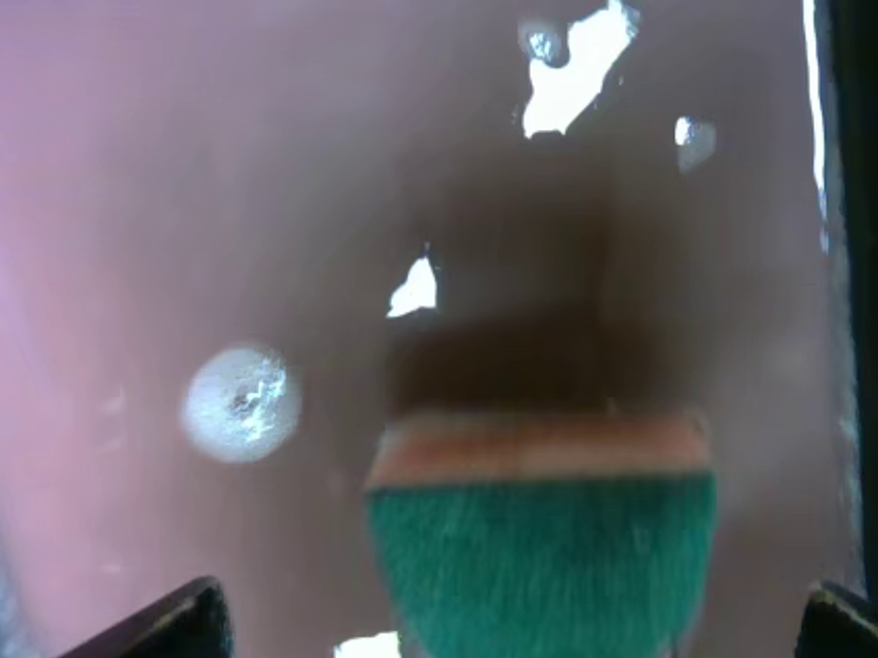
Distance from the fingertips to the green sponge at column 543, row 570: 0.009 meters.
